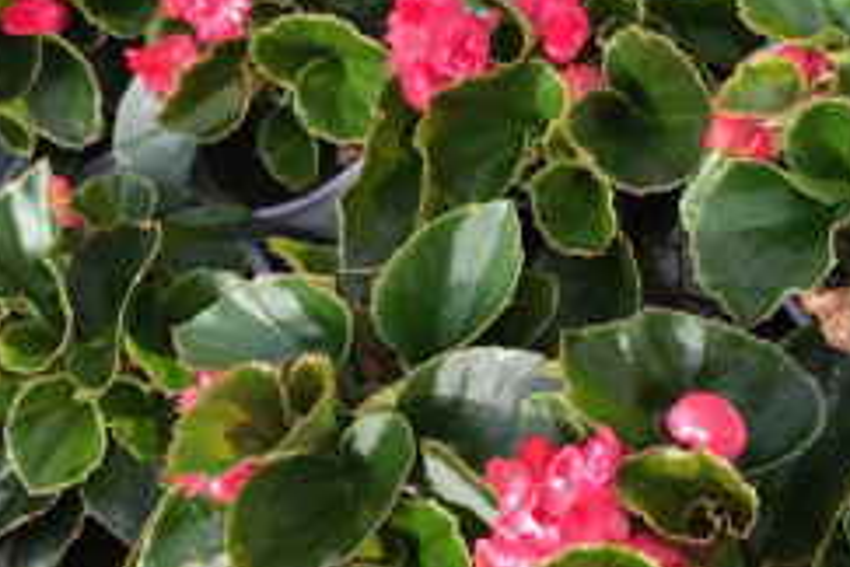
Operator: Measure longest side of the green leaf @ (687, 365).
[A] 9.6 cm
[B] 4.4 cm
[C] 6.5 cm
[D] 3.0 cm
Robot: C
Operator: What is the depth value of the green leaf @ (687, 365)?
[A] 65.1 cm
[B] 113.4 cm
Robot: A
